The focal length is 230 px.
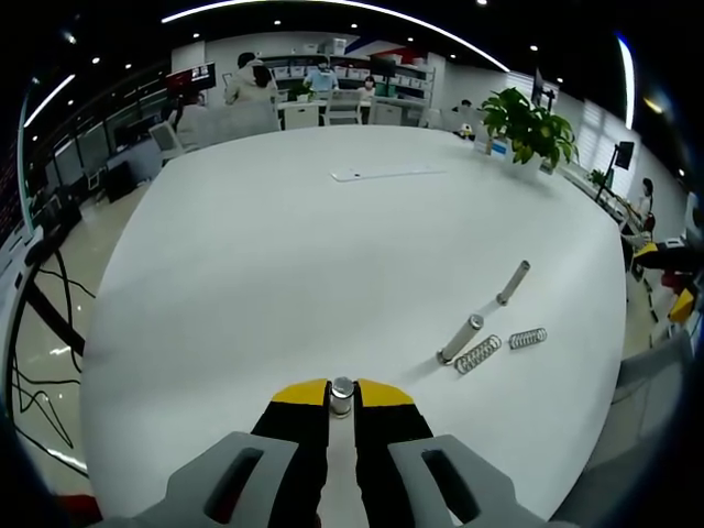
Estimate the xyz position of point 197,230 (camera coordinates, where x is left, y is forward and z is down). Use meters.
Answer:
(0.226, 0.296, -0.067)

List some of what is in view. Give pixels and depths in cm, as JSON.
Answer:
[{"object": "pin", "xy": [342, 391], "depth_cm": 10.8}]

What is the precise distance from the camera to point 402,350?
185 mm

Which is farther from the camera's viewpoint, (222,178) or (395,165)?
(395,165)

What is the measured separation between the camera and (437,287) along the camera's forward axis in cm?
23.7

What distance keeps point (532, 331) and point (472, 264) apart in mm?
117

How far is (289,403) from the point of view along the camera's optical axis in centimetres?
8.2

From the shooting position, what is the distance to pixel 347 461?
0.121m

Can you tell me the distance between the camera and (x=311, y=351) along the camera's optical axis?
182 millimetres

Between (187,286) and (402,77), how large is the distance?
22.359 ft

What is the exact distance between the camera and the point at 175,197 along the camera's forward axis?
386mm

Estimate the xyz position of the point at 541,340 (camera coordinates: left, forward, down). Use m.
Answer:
(-0.219, 0.184, 0.074)

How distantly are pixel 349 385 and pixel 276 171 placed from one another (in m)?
0.473

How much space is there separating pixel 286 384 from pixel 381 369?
75mm

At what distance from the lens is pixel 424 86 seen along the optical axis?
15.075 feet

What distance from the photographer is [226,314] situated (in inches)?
7.93

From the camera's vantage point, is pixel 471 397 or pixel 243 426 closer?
pixel 243 426

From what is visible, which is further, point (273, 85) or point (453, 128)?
point (273, 85)
